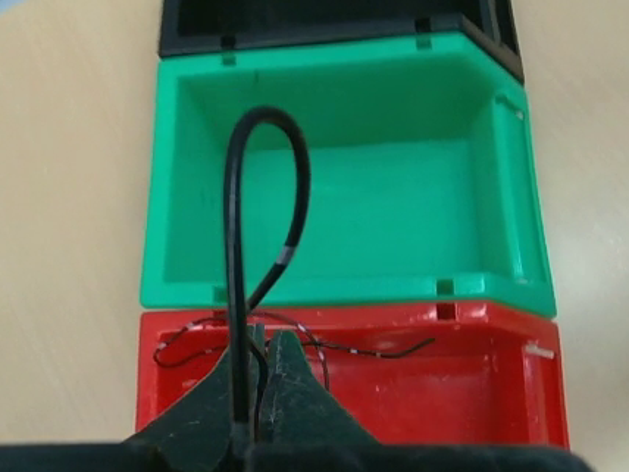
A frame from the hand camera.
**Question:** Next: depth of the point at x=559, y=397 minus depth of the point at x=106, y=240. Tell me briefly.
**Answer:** Around -8.2 cm, I think.

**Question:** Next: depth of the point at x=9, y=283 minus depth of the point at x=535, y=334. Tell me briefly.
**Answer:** Around 8.1 cm, I think.

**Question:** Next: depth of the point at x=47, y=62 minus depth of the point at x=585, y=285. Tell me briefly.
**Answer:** Around 7.8 cm, I think.

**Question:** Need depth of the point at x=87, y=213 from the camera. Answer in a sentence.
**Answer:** It's 33.5 cm away.

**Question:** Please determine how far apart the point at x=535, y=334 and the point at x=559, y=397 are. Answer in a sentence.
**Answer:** The distance is about 3.1 cm.

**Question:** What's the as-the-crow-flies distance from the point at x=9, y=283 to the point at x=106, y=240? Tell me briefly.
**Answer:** About 6.2 cm apart.

